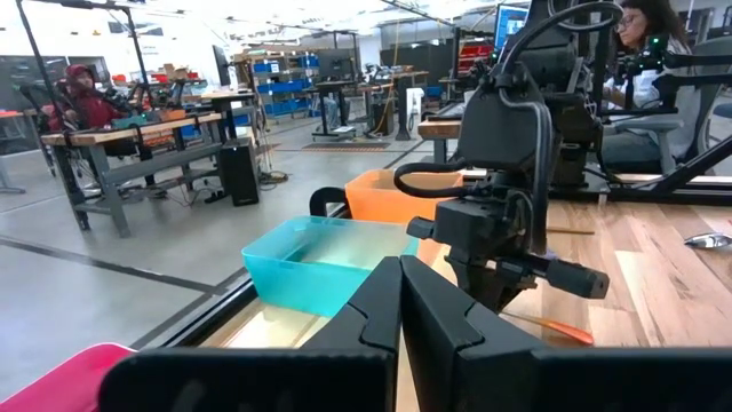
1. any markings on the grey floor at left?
Yes, dark straight lines run across it.
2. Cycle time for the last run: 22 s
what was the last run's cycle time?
The last run's cycle time was 22 s.
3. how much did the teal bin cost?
Can't tell the teal bin's price from a photo.
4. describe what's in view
A wrist-type camera view of a wooden worktop with teal and orange bins, black gripper fingers in front, another robot arm alongside, and a busy workshop with people and benches behind.
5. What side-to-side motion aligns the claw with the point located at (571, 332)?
17.6cm to the right
